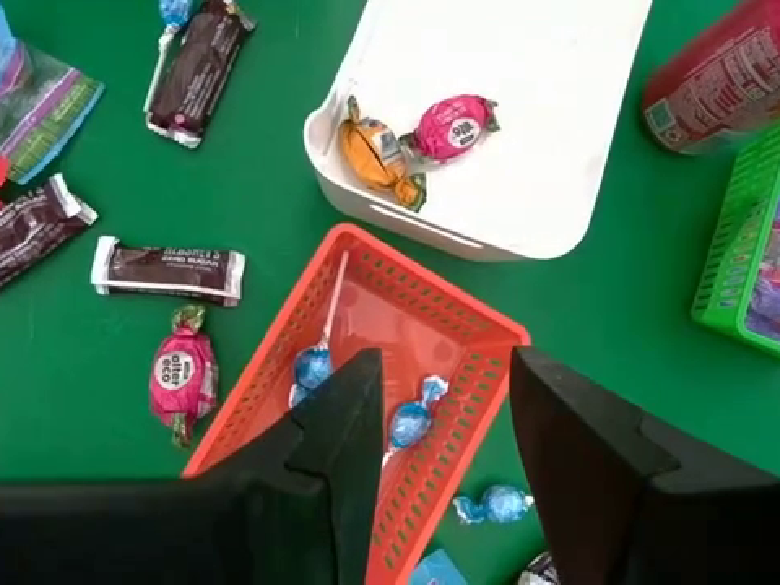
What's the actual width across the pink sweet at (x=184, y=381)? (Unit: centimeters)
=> ~3.3 centimeters
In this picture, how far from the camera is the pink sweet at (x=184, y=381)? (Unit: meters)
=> ~0.272 meters
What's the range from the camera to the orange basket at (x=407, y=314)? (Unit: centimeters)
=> ~30.7 centimeters
